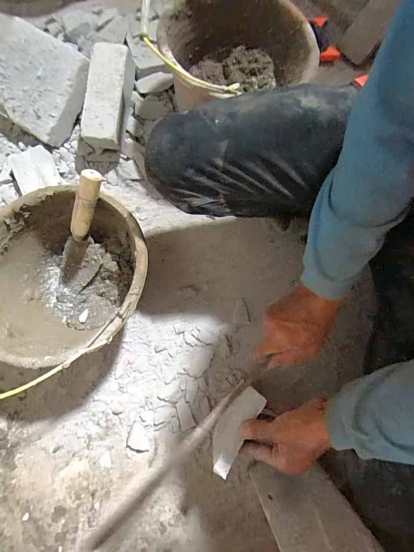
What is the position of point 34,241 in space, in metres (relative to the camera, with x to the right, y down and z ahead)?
(-0.327, -0.067, 0.539)

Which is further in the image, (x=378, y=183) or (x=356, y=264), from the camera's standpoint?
(x=356, y=264)

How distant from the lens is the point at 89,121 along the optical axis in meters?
0.565

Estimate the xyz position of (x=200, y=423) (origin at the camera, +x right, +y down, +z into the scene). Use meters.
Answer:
(-0.014, 0.279, 0.607)

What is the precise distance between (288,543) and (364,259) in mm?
398

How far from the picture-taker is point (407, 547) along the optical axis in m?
0.477

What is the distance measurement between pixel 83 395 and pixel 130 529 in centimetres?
24.6

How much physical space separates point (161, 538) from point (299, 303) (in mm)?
500

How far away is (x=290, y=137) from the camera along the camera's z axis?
1.172ft

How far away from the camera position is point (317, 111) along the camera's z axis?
353mm

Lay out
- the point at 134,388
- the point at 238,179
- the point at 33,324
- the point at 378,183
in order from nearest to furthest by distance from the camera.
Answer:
the point at 378,183
the point at 238,179
the point at 33,324
the point at 134,388

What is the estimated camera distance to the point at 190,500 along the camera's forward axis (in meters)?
0.595

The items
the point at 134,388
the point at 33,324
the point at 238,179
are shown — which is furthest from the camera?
the point at 134,388

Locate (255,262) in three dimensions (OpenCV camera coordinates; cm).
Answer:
(10.8, -3.4, 67.4)

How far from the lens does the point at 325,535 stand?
446 millimetres

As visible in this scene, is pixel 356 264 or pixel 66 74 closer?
pixel 356 264

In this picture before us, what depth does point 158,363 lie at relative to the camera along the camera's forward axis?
621mm

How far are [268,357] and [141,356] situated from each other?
29.3 cm

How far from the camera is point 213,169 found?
14.37 inches

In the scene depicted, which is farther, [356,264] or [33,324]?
[33,324]

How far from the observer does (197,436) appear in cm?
60.7

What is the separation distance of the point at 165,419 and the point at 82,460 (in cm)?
16.8

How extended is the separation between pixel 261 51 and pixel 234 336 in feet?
2.031
